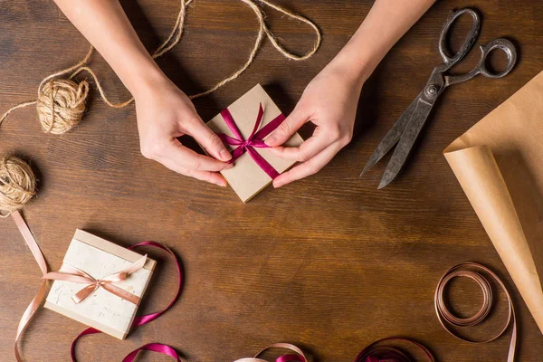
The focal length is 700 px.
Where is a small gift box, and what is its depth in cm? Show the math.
Pixel: (251, 142)
Opposite edges: (249, 90), (253, 195)
Span in the image = √((253 - 249)² + (195 - 90)²) = 105 px
Physical span ≈ 11.5 cm
Depth = focal length · physical span / span in the image = 700 · 11.5 / 105 = 76.7 cm
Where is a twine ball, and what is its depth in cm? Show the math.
Pixel: (61, 105)
Opposite edges: (44, 131), (82, 80)
Span in the image = √((82 - 44)² + (131 - 80)²) = 64 px
Physical span ≈ 7.1 cm
Depth = focal length · physical span / span in the image = 700 · 7.1 / 64 = 77.7 cm
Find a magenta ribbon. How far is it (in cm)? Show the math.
Pixel: (251, 139)
Opposite edges: (225, 109), (278, 175)
Span in the image = √((278 - 225)² + (175 - 109)²) = 85 px
Physical span ≈ 9.2 cm
Depth = focal length · physical span / span in the image = 700 · 9.2 / 85 = 75.8 cm
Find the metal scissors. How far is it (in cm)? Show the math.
Pixel: (433, 91)
Opposite edges: (360, 175), (480, 17)
Span in the image = √((480 - 360)² + (175 - 17)²) = 198 px
Physical span ≈ 22.0 cm
Depth = focal length · physical span / span in the image = 700 · 22.0 / 198 = 77.8 cm
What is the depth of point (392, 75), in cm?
79.9
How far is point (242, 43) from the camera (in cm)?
80.2
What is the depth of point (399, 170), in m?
0.781
